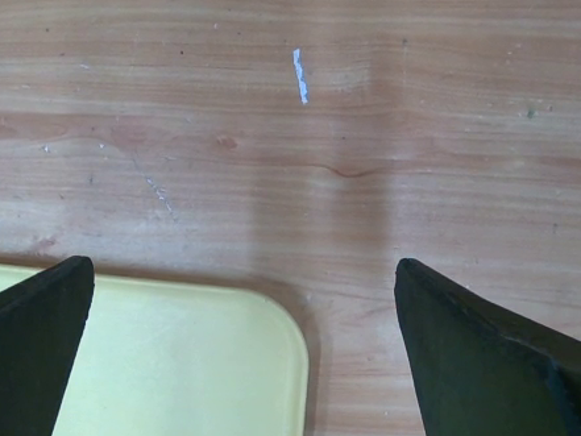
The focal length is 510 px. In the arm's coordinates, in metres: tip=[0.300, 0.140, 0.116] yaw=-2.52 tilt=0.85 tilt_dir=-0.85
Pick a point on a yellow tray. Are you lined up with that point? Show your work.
Yellow tray: pixel (178, 431)
Spot straight below the gripper: (271, 240)
Gap right in the image ≈ -0.046 m
Gap up in the image ≈ -0.097 m
Image right, in the arm's axes = (cos(yaw), sin(yaw)) = (cos(-2.52), sin(-2.52)) = (-0.813, -0.582)
Image up, in the arm's axes = (-sin(yaw), cos(yaw)) = (0.582, -0.813)
Move = gap right * image right + gap up * image up = -0.046 * (-0.813, -0.582) + (-0.097) * (0.582, -0.813) = (-0.019, 0.106) m
Target = tip + move = (0.300, 0.140) + (-0.019, 0.106) = (0.281, 0.246) m
Length of the move = sqrt((-0.019)^2 + 0.106^2) = 0.108 m
Lined up (within 0.02 m)? 0.108 >= 0.02, so no
